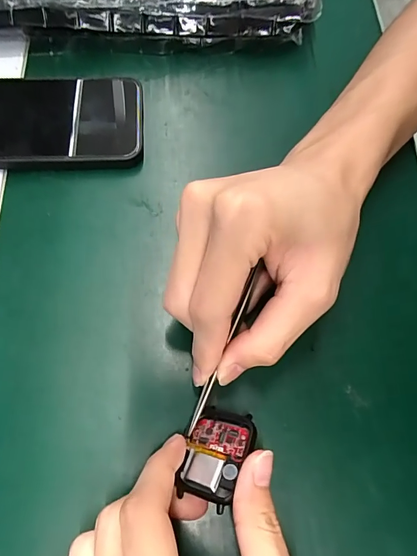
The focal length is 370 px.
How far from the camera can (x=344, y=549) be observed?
0.607 feet

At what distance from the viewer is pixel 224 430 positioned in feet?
0.635

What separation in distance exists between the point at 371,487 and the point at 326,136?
0.639 feet

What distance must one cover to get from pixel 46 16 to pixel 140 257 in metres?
0.207

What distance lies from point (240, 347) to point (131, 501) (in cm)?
8.5

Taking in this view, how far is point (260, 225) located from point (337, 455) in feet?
0.432

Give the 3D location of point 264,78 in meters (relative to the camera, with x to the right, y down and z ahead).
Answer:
(0.043, -0.161, 0.322)

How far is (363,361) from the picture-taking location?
0.229m

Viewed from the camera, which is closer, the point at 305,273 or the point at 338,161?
the point at 305,273

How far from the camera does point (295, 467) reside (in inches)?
7.79

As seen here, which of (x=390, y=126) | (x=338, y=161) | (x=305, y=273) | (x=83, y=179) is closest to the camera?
(x=305, y=273)

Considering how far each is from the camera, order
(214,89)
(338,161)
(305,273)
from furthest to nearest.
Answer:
(214,89) > (338,161) > (305,273)

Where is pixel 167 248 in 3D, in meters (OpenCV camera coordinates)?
(-0.028, -0.018, 0.247)

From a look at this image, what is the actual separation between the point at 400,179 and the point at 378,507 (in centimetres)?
20.5

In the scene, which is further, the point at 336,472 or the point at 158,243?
the point at 158,243

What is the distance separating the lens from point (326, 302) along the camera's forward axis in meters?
0.187

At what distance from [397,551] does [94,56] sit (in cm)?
39.8

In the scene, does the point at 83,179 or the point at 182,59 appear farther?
the point at 182,59

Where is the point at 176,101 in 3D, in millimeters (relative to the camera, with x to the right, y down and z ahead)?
(-27, -135, 299)

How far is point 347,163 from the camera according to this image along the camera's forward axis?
8.43 inches

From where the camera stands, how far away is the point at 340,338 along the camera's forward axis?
0.764 feet

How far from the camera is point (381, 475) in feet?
0.655

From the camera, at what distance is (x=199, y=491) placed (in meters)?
0.174
